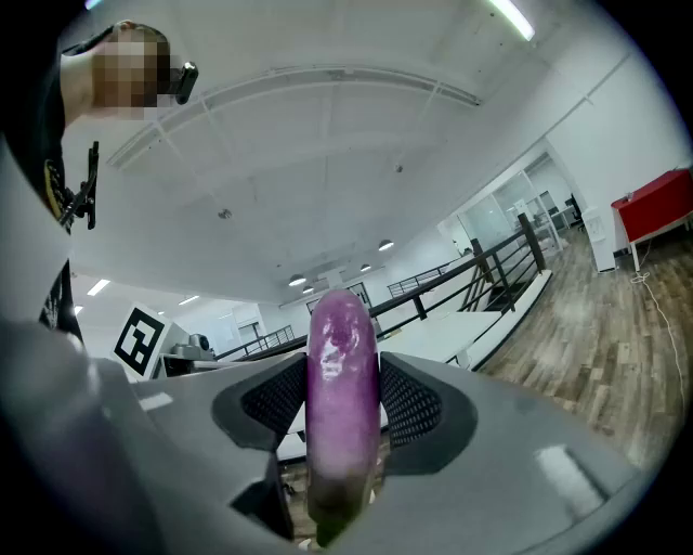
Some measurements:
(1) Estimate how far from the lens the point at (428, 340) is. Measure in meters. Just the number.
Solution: 0.882
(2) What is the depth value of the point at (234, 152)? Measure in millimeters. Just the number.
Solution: 1750
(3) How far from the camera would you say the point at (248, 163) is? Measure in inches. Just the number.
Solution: 80.0
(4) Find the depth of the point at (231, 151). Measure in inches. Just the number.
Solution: 67.2
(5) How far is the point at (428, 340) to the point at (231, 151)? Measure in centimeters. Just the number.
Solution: 315.8
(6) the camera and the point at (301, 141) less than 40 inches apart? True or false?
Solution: False
